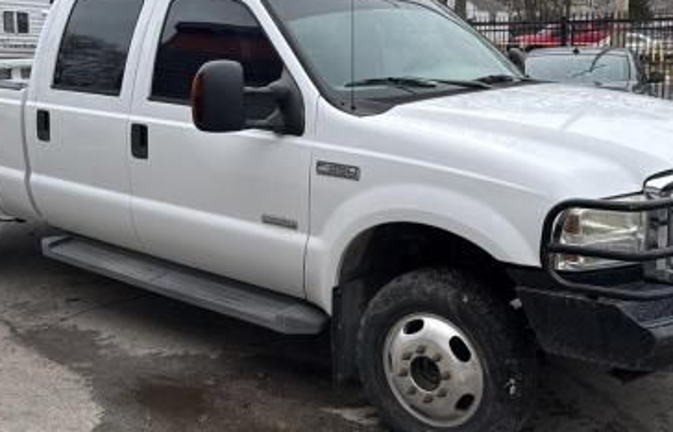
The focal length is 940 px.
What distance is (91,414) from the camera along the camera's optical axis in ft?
14.2

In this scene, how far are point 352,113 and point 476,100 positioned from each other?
1.88 ft

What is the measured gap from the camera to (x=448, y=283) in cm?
364

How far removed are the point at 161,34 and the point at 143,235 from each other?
3.39 ft

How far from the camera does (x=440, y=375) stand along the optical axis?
3714mm

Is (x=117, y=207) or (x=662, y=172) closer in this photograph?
(x=662, y=172)

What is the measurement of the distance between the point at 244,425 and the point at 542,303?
61.8 inches

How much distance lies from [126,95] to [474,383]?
2393 mm

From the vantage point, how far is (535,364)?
3.58 metres

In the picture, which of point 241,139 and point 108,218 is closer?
point 241,139

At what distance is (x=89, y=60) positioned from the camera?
519 centimetres

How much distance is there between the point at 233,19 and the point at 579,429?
245cm

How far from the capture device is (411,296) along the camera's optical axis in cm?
371

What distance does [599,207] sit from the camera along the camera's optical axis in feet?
10.2

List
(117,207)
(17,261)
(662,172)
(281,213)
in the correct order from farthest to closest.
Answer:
(17,261), (117,207), (281,213), (662,172)

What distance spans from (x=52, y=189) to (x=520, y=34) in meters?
13.9

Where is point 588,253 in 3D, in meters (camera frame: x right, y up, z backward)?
(0.85, -0.13, -3.13)

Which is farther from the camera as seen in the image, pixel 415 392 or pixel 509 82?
pixel 509 82

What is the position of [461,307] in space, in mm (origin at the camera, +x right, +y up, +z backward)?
(476, -348, -3560)

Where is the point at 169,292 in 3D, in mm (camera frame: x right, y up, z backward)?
(-823, -377, -4693)

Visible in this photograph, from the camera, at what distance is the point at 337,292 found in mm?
4040

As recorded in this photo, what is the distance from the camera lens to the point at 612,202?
309 centimetres

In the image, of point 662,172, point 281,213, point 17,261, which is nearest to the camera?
point 662,172
